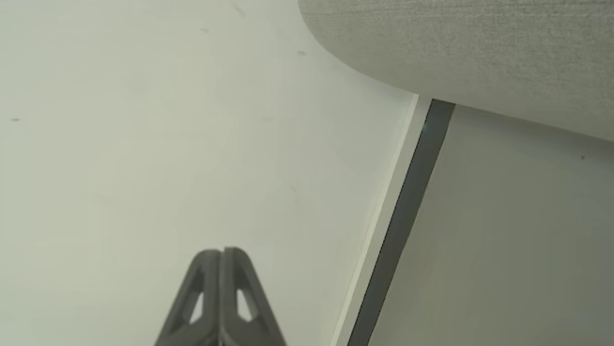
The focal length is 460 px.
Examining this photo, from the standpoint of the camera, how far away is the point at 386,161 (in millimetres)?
734

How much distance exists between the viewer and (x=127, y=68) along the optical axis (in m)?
0.578

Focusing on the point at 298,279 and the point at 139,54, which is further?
the point at 298,279

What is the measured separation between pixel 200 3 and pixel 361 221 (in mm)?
389

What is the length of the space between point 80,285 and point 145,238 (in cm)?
11.8

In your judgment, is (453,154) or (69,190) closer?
(69,190)

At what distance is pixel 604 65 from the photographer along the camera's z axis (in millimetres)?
209

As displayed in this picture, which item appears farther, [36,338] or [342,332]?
[342,332]

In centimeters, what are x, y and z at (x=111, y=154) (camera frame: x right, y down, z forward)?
(-25.7, -2.6, 59.1)

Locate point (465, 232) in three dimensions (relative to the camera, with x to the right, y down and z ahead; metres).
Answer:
(0.218, 0.085, 0.669)

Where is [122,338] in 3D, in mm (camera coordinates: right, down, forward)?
(-280, 250, 646)

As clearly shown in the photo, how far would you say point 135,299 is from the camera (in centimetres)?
64.0

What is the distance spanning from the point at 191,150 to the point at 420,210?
371 mm

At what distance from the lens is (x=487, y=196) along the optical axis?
2.129ft

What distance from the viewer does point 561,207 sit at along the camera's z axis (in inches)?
21.81

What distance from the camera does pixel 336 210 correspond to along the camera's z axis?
72.4 cm

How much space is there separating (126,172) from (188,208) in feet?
0.322

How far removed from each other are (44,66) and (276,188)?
13.43 inches

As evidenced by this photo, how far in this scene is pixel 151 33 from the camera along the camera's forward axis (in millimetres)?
580

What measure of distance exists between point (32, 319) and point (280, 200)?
403 mm

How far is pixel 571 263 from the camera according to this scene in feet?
1.736
